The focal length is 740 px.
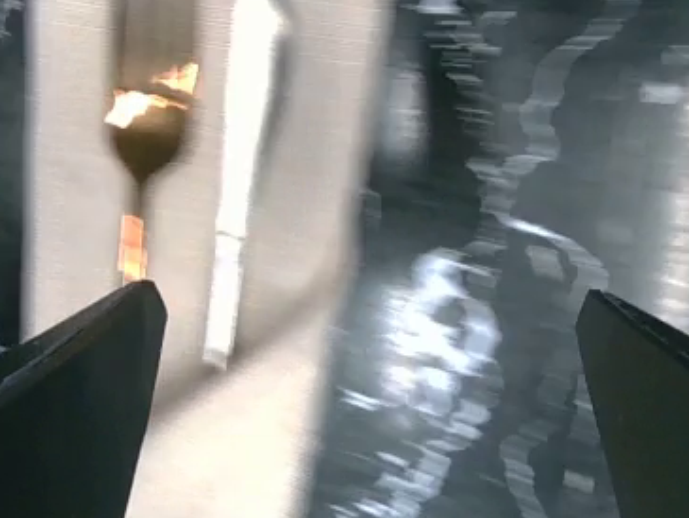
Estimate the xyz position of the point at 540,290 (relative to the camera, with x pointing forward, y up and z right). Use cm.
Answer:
(24.5, -1.0, 6.5)

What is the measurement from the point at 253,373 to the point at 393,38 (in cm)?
10.8

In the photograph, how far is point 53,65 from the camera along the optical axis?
0.203m

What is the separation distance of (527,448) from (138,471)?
5.18 inches

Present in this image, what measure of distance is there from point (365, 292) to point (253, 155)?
0.063m

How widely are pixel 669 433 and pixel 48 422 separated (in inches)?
3.42

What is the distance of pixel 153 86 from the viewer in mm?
203

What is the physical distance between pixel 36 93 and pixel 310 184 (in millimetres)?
80

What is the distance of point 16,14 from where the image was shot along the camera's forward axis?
21.6cm

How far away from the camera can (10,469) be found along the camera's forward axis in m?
0.094

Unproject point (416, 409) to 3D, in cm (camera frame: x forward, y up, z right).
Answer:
(25.8, -5.1, 2.5)

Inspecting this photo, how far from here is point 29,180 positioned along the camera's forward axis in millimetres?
231

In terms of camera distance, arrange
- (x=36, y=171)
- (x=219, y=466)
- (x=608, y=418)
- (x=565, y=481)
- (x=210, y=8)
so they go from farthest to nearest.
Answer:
(x=565, y=481) → (x=219, y=466) → (x=36, y=171) → (x=210, y=8) → (x=608, y=418)

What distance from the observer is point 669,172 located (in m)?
0.234

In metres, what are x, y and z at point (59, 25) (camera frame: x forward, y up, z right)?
(0.198, 0.063, -0.077)

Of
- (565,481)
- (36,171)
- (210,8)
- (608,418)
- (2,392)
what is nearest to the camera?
(2,392)

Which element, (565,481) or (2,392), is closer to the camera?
(2,392)

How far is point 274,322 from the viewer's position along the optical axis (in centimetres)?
21.8

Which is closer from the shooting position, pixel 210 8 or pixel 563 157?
pixel 210 8

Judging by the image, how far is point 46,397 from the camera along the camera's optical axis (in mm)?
102

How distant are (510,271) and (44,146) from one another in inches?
5.82

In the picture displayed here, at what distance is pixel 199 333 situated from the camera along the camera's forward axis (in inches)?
8.85

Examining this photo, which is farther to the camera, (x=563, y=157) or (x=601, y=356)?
(x=563, y=157)
